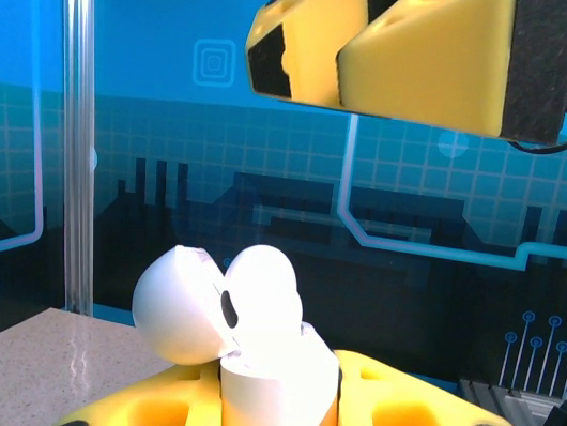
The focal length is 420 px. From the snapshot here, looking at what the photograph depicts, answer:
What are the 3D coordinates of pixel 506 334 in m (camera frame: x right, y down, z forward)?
(0.351, 0.191, 0.653)

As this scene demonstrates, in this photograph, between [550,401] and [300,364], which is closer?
[300,364]

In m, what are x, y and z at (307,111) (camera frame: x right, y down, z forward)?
(0.038, -0.163, 0.678)

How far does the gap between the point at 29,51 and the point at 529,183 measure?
2.638 ft

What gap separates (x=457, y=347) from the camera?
26.54 inches

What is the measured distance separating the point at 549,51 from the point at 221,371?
10.0 cm

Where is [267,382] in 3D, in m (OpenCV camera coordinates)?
(-0.002, 0.026, 0.062)

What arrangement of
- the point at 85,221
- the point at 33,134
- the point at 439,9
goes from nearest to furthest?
the point at 439,9, the point at 33,134, the point at 85,221

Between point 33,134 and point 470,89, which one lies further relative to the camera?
point 33,134

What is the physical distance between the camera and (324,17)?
14.1 cm

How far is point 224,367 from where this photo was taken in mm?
66

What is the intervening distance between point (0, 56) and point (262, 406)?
2.457ft

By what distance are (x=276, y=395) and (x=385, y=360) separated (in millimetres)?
703

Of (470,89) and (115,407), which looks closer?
(115,407)

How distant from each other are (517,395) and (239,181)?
56.5 cm

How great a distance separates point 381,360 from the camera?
0.71 metres

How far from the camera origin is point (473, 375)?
67.4 centimetres

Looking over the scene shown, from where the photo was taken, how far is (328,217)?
2.285 ft

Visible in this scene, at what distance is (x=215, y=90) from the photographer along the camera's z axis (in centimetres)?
71.0

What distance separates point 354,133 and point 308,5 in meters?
0.54

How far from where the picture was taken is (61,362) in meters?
0.61

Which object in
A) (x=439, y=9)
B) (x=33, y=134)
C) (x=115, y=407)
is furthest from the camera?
(x=33, y=134)

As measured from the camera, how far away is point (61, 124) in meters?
0.75
